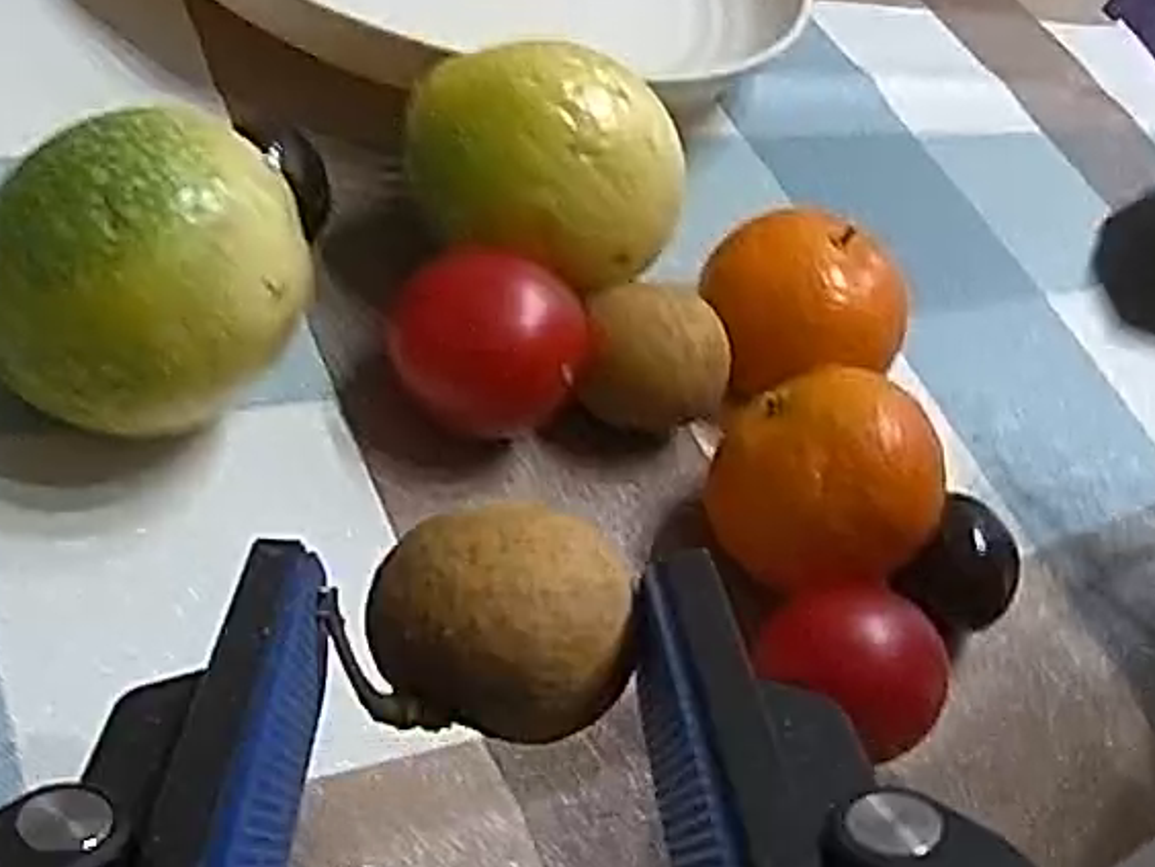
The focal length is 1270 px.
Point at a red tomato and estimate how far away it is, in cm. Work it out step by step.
Location: (486, 335)
Opposite edges: (398, 299), (572, 386)
Size in pixels = √((572 − 398)² + (386 − 299)²) = 195 px
Physical size ≈ 3.2 cm
Depth = focal length × physical size ÷ size in pixels = 1270 × 3.2 ÷ 195 = 20.8 cm
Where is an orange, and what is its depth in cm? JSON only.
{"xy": [826, 484], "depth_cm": 19.0}
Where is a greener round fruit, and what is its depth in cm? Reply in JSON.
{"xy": [132, 271], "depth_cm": 16.6}
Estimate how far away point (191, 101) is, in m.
0.259
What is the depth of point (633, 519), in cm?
21.6
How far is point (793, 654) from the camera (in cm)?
17.9
